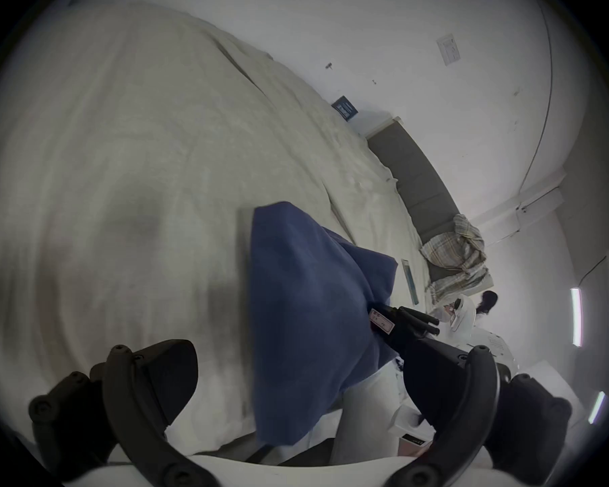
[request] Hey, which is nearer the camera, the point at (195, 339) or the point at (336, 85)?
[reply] point at (195, 339)
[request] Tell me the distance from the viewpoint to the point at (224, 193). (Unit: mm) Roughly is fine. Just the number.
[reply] 160
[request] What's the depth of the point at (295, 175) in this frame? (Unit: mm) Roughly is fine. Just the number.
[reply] 265
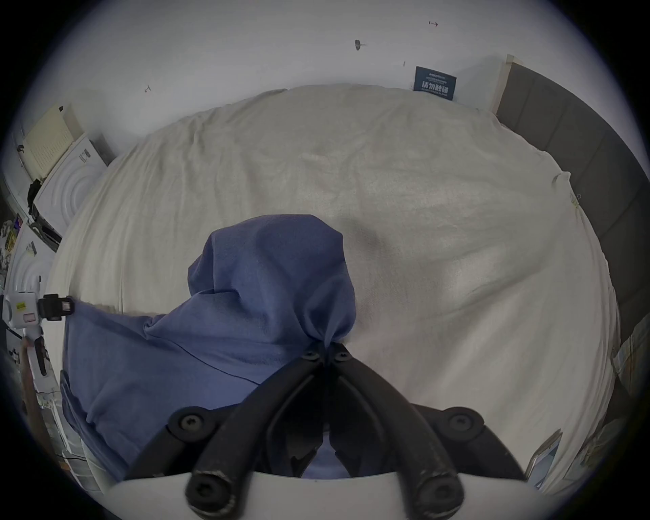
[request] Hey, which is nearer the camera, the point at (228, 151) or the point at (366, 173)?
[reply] point at (366, 173)
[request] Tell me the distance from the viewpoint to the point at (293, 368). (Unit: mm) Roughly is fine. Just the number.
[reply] 78
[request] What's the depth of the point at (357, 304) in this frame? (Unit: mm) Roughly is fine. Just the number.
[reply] 144
